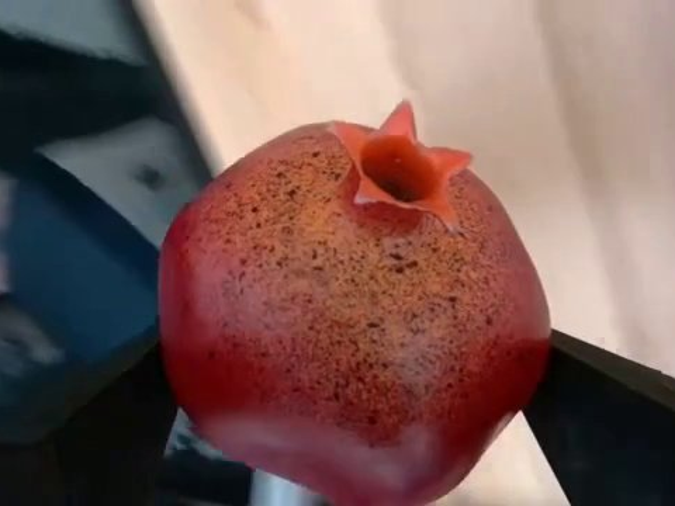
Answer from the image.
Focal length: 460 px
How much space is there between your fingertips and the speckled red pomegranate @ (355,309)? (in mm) Around 42mm
